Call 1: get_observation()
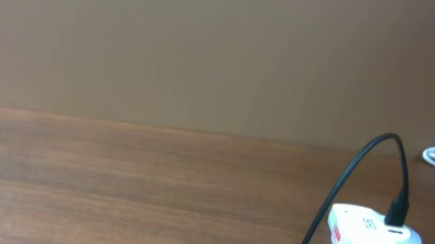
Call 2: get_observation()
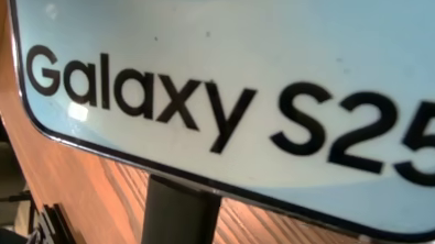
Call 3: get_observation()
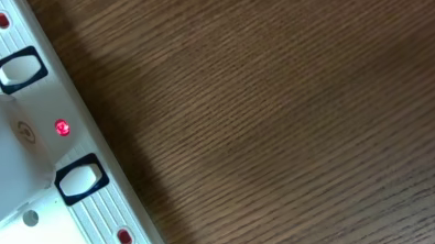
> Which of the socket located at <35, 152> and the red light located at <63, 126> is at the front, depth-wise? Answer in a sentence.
The socket is closer.
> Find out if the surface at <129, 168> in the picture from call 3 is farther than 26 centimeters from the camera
no
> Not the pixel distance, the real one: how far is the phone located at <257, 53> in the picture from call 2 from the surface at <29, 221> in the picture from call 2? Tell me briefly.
Around 260 centimeters.
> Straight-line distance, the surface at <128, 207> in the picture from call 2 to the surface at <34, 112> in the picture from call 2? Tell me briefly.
Best guess: 28 centimeters.
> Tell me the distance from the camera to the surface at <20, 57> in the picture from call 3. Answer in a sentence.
The depth is 14 centimeters.
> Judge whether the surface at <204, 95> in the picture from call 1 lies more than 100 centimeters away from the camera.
no
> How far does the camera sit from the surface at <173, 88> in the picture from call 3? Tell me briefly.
Maybe 16 centimeters.
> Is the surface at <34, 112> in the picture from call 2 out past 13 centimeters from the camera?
no
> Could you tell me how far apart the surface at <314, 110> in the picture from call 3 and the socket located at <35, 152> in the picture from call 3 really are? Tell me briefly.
Roughly 12 centimeters in a straight line.
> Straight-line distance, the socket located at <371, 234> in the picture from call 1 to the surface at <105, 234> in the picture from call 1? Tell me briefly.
About 25 centimeters apart.
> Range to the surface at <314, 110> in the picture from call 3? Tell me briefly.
Looks like 17 centimeters.
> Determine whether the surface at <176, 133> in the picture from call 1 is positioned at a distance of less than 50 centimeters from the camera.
no
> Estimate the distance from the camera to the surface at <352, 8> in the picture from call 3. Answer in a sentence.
That's 17 centimeters.
